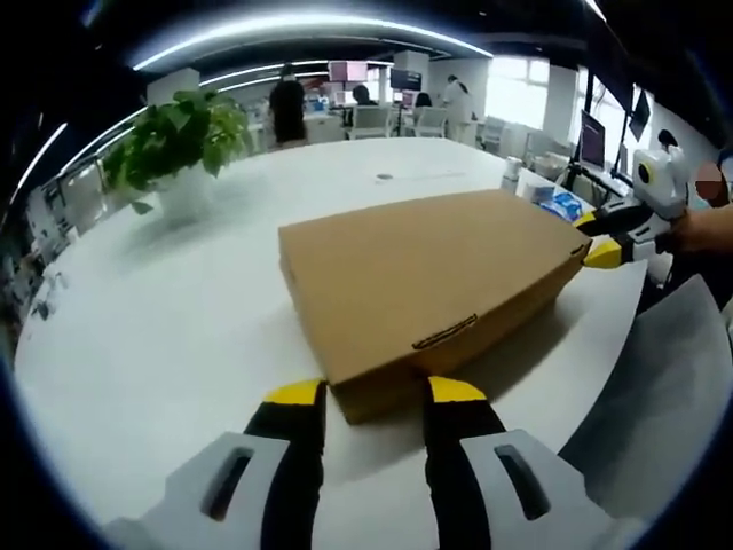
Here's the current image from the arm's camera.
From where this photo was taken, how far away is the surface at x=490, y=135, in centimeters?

381.6

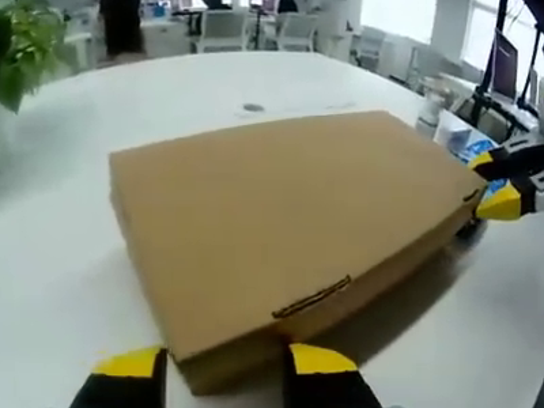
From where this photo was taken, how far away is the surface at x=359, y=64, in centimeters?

428.8

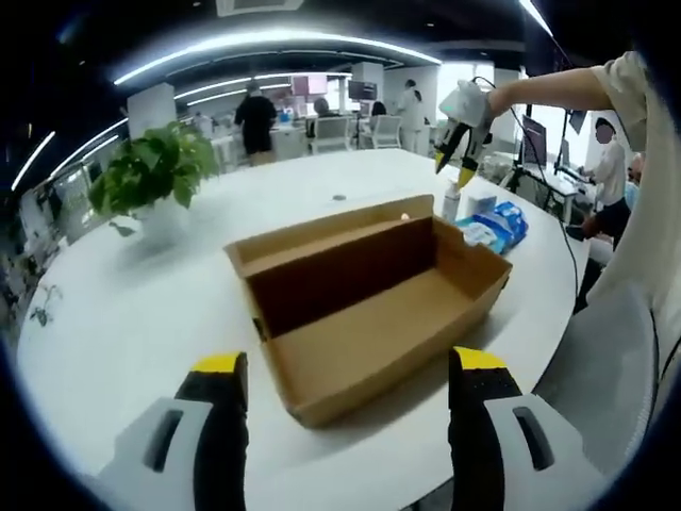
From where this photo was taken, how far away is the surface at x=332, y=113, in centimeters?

239.7

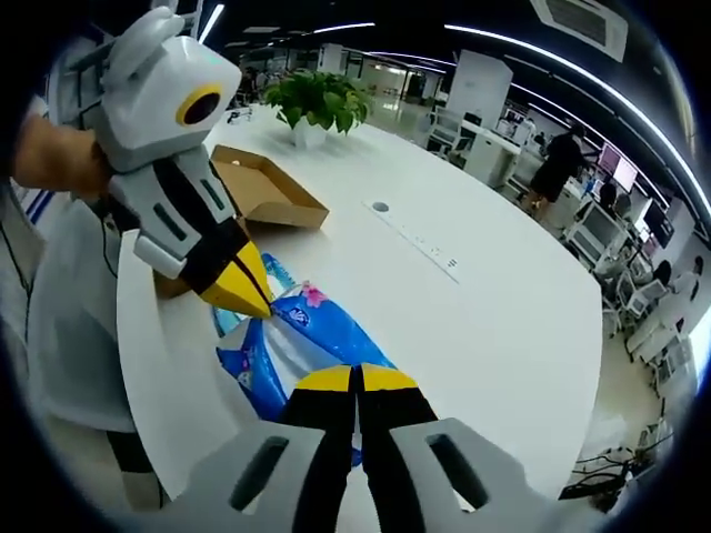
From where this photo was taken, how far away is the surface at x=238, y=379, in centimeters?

12.4

